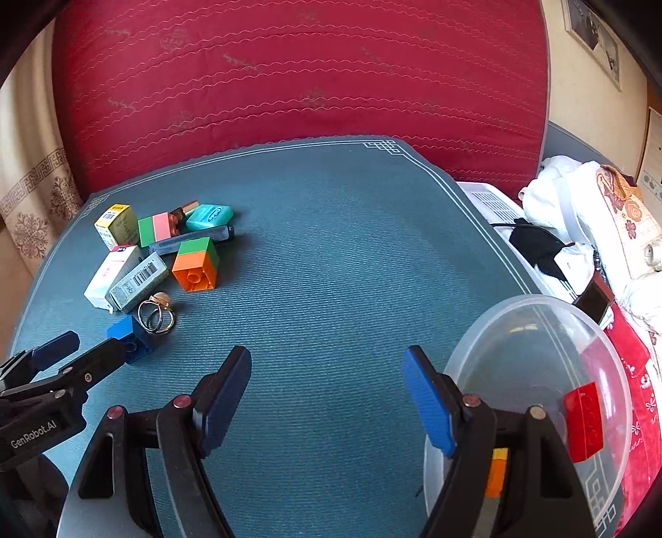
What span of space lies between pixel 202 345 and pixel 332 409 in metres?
0.109

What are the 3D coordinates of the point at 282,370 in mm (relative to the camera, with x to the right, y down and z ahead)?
(-29, 60, 168)

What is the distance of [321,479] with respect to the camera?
12.0cm

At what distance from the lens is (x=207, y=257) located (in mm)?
204

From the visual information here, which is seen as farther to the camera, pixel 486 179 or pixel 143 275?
pixel 486 179

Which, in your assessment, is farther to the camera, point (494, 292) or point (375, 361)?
point (494, 292)

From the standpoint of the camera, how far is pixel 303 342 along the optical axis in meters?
0.182

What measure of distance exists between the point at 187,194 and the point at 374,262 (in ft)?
1.005

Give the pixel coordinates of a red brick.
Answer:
[584, 426]

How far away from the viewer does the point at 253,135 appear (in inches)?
19.69

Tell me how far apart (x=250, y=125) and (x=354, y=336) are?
534 millimetres

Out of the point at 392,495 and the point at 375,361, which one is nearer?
the point at 392,495

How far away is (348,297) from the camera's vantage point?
0.207m

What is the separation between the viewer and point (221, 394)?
7.9 centimetres

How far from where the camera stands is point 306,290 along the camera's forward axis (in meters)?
0.213

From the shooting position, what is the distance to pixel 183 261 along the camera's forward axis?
0.197 meters

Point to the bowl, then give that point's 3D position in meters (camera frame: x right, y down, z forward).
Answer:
(533, 326), at (0.173, 0.036, 0.156)

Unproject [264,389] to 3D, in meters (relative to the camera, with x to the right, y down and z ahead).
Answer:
(-0.041, 0.072, 0.158)

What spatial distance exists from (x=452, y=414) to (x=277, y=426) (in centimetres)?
11.5
